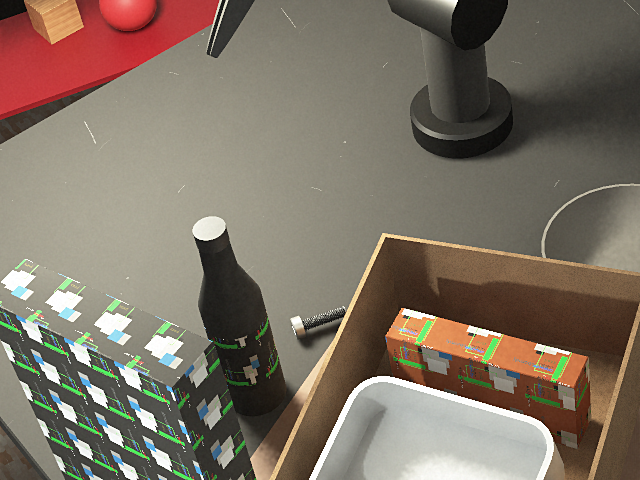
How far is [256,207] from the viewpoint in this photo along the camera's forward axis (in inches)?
66.25

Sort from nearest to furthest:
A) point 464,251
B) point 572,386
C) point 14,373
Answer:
point 572,386
point 464,251
point 14,373

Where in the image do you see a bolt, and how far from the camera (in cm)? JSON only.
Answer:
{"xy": [315, 321], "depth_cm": 152.8}

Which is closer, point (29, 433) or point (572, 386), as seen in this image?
point (572, 386)

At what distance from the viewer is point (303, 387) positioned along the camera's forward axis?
148.8 cm

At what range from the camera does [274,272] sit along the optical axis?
5.272 feet

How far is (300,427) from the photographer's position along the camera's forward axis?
4.283 ft

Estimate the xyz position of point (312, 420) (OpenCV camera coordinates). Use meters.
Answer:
(-0.007, 0.160, 1.331)

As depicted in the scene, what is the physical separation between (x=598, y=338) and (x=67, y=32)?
1.103m

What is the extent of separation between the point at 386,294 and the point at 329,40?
50.3 centimetres

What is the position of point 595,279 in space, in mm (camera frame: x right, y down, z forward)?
(254, 36, 1387)

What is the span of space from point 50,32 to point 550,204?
3.044 ft

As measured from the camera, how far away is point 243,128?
178.3 cm

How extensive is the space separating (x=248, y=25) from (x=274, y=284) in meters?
0.463

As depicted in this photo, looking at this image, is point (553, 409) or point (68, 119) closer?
point (553, 409)

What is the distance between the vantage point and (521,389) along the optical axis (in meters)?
1.357

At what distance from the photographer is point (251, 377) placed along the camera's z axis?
1432 millimetres

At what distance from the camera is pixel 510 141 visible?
1.695m
